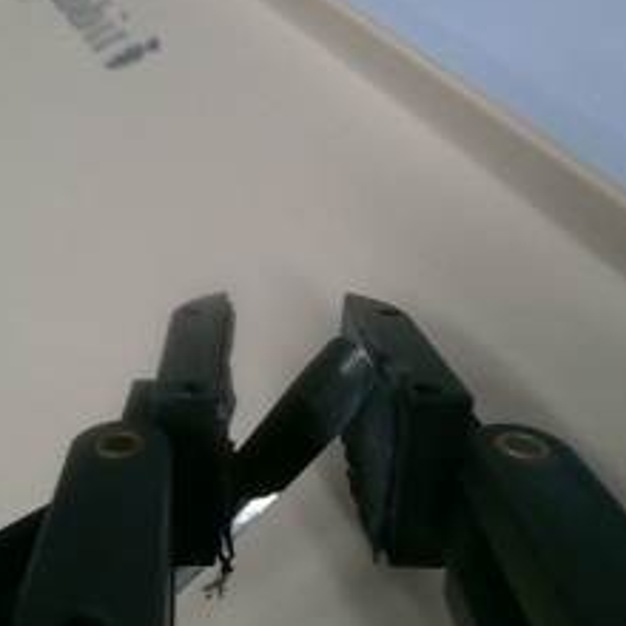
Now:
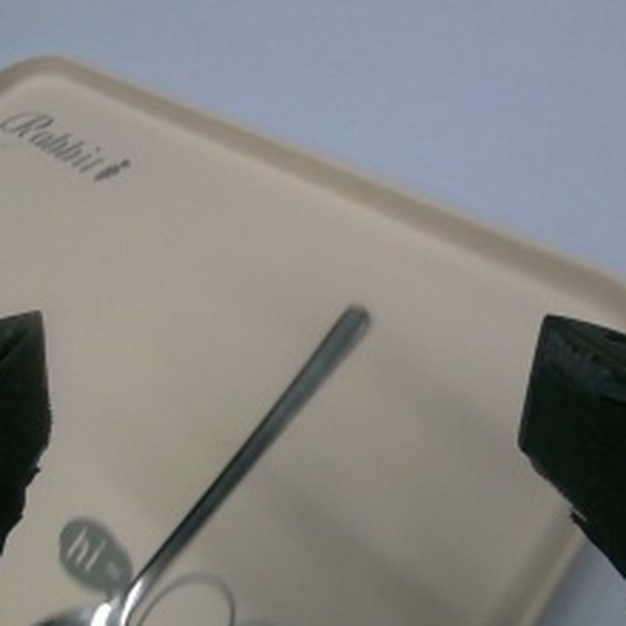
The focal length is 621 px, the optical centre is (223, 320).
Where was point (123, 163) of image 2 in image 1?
[150, 45]
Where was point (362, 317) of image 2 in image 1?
hidden
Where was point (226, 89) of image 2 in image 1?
out of view
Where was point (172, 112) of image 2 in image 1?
out of view
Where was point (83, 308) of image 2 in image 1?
[37, 285]
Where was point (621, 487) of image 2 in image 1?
on the gripper
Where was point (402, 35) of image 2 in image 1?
out of view
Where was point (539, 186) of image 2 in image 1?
out of view
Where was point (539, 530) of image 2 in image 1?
out of view
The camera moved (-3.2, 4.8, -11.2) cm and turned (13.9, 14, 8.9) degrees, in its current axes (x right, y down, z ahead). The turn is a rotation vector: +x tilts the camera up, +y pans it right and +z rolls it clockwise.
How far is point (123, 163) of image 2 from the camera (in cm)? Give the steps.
Same point in image 1: (150, 45)
Lens distortion: small
Without the rotation = (150, 45) rotated by (-13.9, -14, -8.9) degrees = (-31, 225)
Shift in x = -31 - 123 = -154 px
Pixels from centre = -31 - 223 = -254 px
Depth = (focal length * move right - pixels from centre * move ahead) / shift = (621 * (-3.2) - (-254) * (-11.2)) / (-154) = (-1987.2 - 2844.8) / (-154) = -4832 / (-154) = 31.4 cm
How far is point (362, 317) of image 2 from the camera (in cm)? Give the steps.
Same point in image 1: hidden, so can't triangulate
Depth by eye ≈ 23.6 cm
